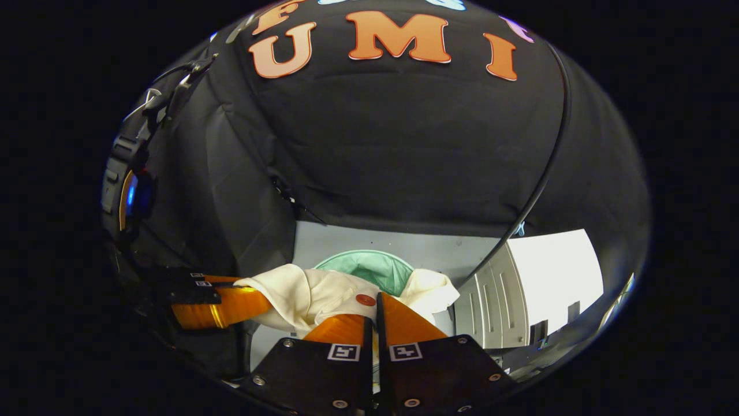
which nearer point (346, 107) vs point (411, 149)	point (346, 107)
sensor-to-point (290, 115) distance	70.1 cm
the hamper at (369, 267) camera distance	63.5 cm
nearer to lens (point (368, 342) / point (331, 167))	point (368, 342)
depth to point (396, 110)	65.1 cm
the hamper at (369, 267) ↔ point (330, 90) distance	82.4 cm
